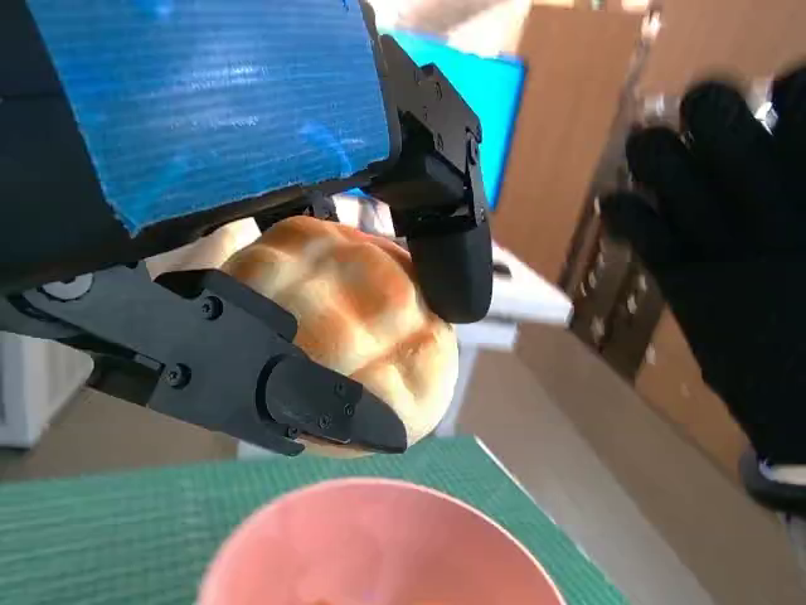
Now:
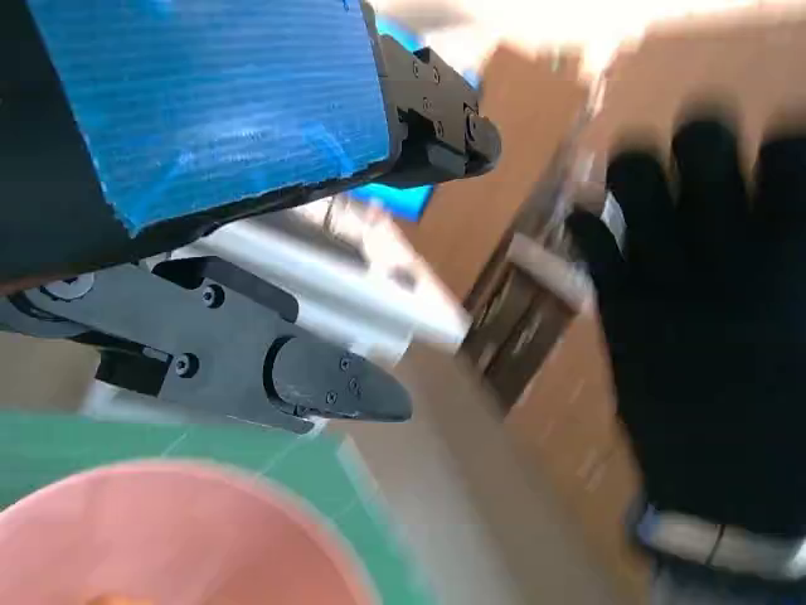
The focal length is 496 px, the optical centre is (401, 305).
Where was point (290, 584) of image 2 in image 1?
[465, 569]
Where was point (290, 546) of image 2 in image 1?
[457, 536]
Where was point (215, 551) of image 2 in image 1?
[393, 551]
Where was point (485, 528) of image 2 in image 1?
[643, 500]
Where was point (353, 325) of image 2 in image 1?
[458, 326]
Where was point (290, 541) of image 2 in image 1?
[456, 531]
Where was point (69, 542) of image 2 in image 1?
[278, 558]
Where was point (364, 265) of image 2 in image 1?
hidden
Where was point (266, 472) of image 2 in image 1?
[415, 477]
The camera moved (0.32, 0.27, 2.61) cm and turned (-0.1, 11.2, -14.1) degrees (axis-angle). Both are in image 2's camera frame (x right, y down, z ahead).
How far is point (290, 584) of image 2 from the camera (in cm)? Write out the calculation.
Match in image 1: (465, 569)
Lens distortion: small
Corrected for the turn = (465, 569) rotated by (0.1, -11.2, 14.1) degrees = (302, 565)
Shift in y = 565 - 584 = -19 px
Pixels from centre = 565 - 305 = 260 px
Depth = (focal length * move down - pixels from centre * move ahead) / shift = (496 * 0.27 - 260 * 2.61) / (-19) = (133.92 - 678.6) / (-19) = -544.68 / (-19) = 28.7 cm
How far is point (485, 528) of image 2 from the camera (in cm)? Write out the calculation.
Match in image 1: (643, 500)
Lens distortion: small
Corrected for the turn = (643, 500) rotated by (0.1, -11.2, 14.1) degrees = (483, 525)
Shift in y = 525 - 528 = -3 px, too small to triangulate
Depth by eye: about 194.4 cm
